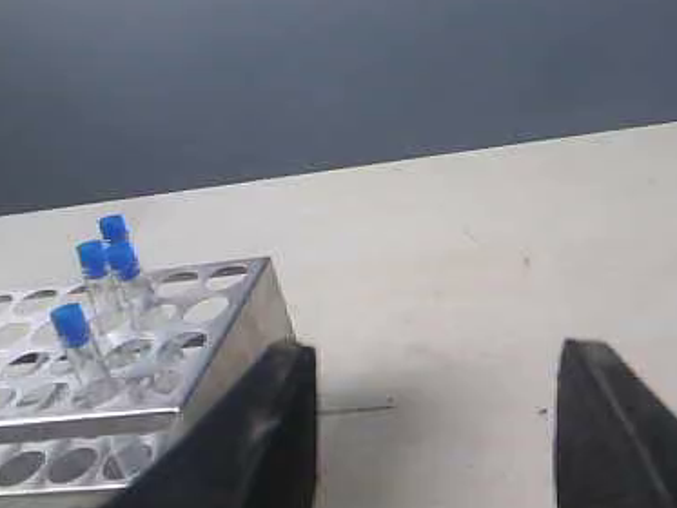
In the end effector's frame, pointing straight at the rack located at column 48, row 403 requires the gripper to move down.
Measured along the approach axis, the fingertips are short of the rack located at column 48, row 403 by 21.3 centimetres.
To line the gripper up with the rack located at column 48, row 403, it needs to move 15.9 centimetres left.
